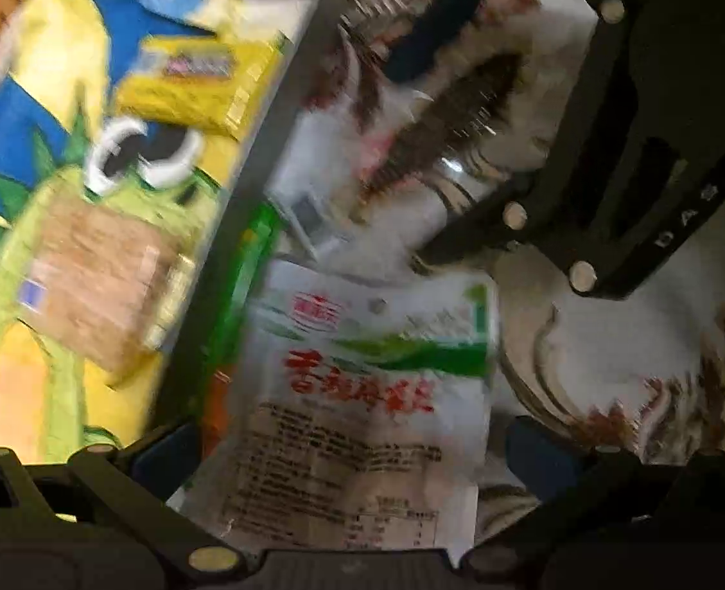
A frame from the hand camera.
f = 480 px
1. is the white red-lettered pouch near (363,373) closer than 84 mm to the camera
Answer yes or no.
no
